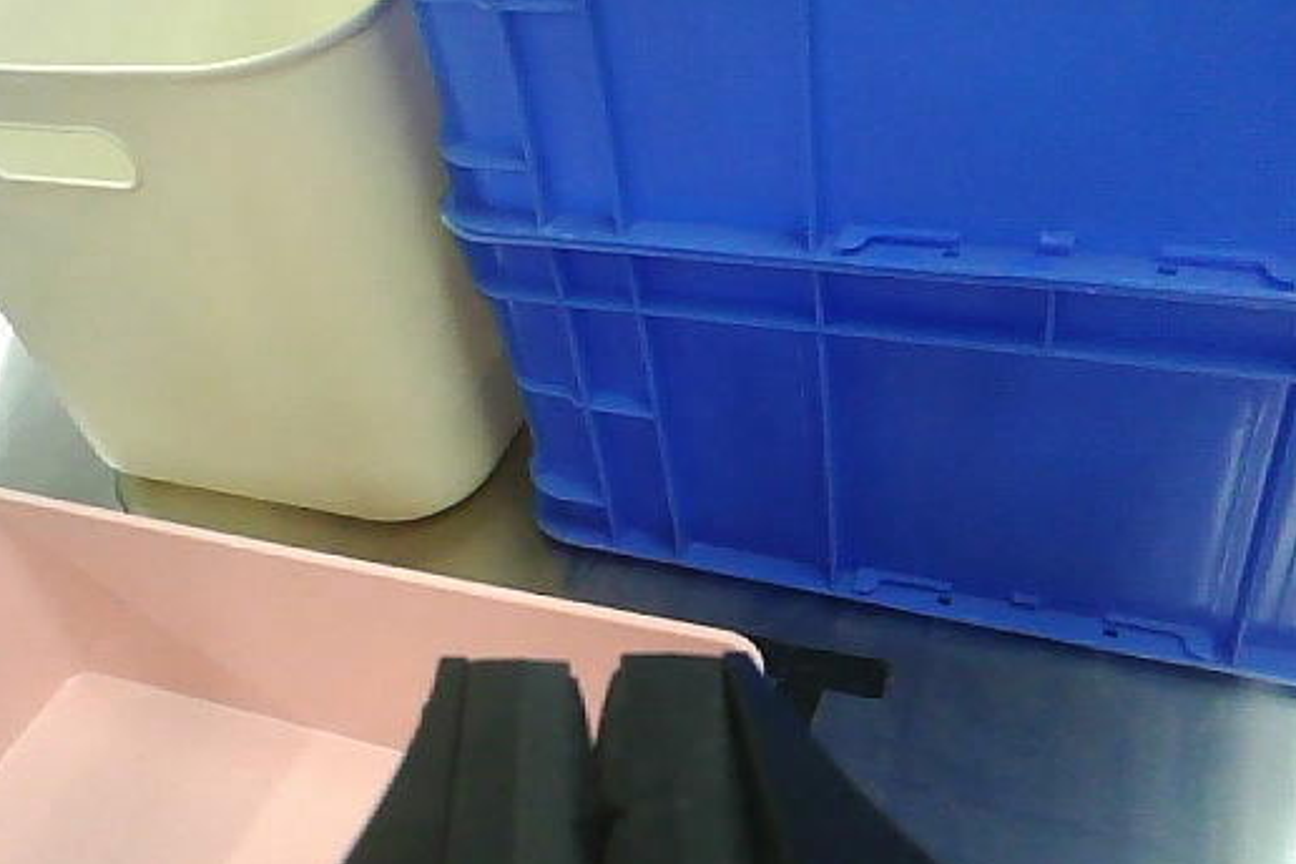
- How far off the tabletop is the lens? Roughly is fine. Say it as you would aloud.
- thirty-nine centimetres
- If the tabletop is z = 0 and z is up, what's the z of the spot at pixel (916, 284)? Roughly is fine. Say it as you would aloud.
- fifteen centimetres
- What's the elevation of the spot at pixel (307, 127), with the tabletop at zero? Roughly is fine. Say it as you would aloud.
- twenty centimetres
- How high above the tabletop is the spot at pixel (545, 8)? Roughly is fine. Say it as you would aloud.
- twenty-four centimetres
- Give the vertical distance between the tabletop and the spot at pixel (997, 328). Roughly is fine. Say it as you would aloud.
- fourteen centimetres
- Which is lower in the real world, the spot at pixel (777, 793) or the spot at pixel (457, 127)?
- the spot at pixel (457, 127)
